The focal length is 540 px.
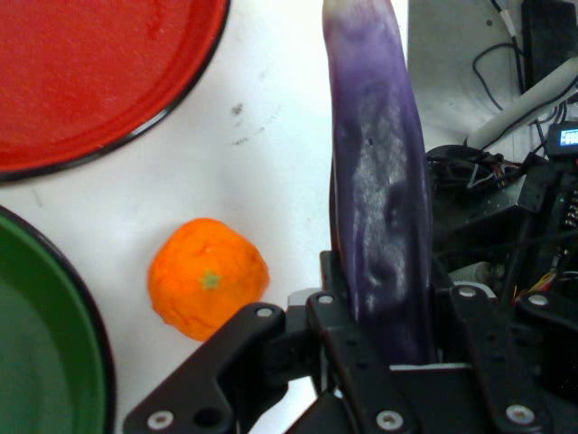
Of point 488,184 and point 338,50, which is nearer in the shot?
point 338,50

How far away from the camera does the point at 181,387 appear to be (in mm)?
112

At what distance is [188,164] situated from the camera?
310 mm

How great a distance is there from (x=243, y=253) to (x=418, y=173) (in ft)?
0.38

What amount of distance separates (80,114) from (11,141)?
38mm

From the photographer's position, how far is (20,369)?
0.877 ft

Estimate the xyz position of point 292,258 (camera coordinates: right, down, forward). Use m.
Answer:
(0.001, 0.024, 0.308)

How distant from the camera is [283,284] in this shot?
0.30 metres

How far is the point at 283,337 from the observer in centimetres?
14.1

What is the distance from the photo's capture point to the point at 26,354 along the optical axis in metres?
0.27

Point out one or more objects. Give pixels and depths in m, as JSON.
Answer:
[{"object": "small orange", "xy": [209, 276], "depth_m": 0.254}]

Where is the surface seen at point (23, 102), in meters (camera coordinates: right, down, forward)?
(-0.144, -0.061, 0.298)

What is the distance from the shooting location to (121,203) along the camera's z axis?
0.30m

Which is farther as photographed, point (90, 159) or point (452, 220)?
point (452, 220)

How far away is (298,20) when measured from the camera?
1.121 ft

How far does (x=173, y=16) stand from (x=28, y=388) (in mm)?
216
